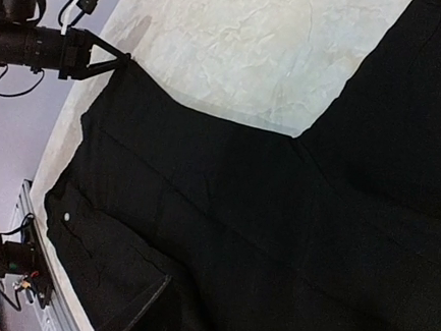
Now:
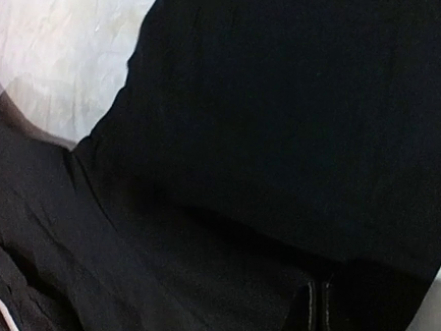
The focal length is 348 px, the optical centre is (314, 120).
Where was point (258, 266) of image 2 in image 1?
[433, 221]
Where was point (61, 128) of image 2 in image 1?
[248, 117]
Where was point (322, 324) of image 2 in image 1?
on the gripper
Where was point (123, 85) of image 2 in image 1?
[337, 96]
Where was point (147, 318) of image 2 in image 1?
[311, 268]
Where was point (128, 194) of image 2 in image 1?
[330, 171]
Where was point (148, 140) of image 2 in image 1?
[359, 137]
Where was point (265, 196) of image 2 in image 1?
out of view
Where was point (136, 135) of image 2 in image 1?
[348, 134]
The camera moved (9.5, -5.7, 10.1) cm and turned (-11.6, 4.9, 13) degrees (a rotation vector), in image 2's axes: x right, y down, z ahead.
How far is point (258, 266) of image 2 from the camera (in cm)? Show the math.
In image 1: (433, 221)
Lens distortion: too large to triangulate
Depth: about 13.8 cm
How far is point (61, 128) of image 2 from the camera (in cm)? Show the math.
In image 1: (248, 117)
Lens distortion: too large to triangulate
Depth: about 21.9 cm
